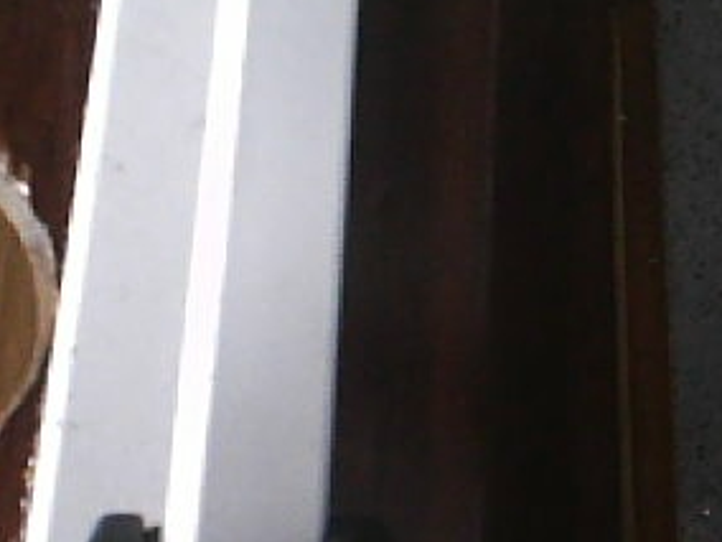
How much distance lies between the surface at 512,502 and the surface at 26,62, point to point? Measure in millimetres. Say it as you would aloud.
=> One hundred seventy-eight millimetres
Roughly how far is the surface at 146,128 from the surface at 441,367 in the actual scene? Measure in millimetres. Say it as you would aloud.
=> Forty-five millimetres
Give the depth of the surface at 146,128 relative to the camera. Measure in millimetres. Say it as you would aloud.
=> One hundred forty-five millimetres
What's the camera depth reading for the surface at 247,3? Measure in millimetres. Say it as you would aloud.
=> One hundred twenty-one millimetres
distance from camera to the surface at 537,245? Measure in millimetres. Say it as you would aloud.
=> Three hundred eighteen millimetres
